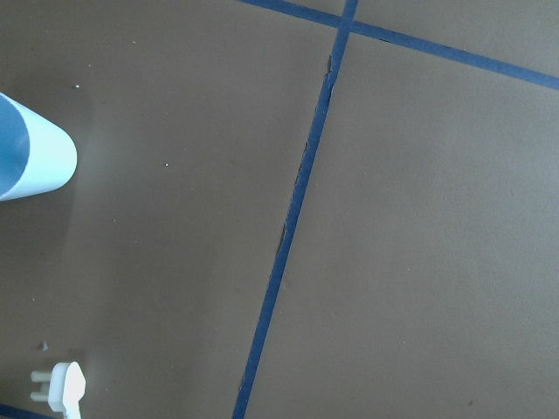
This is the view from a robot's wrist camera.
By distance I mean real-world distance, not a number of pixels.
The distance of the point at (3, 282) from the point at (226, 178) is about 21.0 cm.
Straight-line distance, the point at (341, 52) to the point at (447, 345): 26.7 cm.
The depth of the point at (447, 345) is 34.9 cm.
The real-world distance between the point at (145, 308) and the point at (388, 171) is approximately 23.8 cm.
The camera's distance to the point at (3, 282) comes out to 34.3 cm.
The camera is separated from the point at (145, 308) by 34.5 cm.
